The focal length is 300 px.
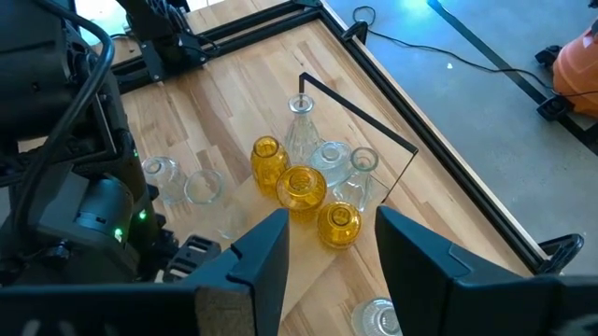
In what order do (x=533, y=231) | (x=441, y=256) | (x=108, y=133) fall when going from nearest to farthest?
(x=441, y=256)
(x=108, y=133)
(x=533, y=231)

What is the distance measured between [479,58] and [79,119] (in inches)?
85.36

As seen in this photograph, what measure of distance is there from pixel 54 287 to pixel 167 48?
711mm

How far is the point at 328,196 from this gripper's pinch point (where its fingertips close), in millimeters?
400

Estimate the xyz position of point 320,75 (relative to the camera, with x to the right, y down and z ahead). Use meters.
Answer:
(0.036, -0.209, 0.684)

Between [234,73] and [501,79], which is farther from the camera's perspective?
[501,79]

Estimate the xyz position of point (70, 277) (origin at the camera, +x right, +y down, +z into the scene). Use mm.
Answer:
(-145, 68, 185)

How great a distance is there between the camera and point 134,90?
672 mm

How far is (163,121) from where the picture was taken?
63.3 centimetres

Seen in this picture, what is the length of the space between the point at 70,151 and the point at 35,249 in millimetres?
65

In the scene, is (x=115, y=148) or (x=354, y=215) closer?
(x=115, y=148)

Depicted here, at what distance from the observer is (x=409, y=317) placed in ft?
0.26

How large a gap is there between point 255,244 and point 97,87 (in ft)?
0.60

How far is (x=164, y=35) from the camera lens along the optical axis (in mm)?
600

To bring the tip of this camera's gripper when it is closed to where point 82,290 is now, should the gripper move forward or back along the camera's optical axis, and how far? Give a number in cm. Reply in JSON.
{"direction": "back", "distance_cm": 7.4}

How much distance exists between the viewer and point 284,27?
744 mm

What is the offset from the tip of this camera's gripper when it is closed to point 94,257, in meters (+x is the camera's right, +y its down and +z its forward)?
(-0.138, 0.036, 0.073)

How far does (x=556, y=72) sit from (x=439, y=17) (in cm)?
79.7

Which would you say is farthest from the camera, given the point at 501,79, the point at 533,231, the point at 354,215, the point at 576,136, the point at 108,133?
the point at 501,79

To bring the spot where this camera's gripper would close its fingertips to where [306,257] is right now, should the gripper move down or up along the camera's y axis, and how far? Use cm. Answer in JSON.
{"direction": "down", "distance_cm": 11.8}

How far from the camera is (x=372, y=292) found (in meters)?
0.48

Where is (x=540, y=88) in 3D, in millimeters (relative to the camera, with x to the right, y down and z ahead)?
(1369, -464, 1747)

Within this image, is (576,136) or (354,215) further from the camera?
(576,136)

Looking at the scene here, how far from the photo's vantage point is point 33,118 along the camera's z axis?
0.629ft

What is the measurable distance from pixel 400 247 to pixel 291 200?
337 millimetres

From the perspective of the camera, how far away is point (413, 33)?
1.98 m

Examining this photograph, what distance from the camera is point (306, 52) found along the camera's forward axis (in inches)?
28.14
